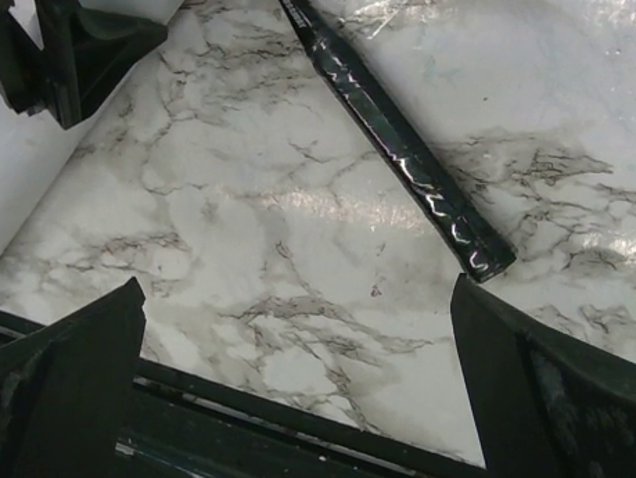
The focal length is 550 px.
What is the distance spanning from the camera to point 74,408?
4.17 inches

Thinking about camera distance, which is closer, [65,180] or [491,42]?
[491,42]

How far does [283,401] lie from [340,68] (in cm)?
24.8

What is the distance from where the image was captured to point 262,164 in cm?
36.0

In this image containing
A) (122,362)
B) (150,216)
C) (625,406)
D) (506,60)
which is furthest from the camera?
(150,216)

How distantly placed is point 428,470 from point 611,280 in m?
0.18

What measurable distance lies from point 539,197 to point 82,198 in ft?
1.11

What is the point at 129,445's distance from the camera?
0.50m

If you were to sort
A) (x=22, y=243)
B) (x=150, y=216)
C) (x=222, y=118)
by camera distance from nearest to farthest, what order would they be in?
(x=222, y=118) → (x=150, y=216) → (x=22, y=243)

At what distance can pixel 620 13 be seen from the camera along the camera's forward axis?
259 millimetres

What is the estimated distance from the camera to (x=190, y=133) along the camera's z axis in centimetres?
37.5

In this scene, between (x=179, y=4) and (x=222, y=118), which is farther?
(x=222, y=118)

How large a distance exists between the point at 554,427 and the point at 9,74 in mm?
271

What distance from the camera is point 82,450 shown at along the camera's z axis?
110mm

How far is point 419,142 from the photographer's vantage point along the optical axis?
11.69 inches

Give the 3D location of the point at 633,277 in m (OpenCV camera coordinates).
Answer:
(0.171, 0.021, 0.293)

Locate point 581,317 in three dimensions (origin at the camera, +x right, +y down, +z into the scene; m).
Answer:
(0.150, 0.045, 0.311)

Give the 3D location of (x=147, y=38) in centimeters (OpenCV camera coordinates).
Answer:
(-9.7, -11.5, 30.5)

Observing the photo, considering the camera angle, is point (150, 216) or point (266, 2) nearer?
point (266, 2)

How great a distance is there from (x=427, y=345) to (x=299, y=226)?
0.11m

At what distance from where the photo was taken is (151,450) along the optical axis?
488 millimetres

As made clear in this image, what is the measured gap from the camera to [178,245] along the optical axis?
40.8cm
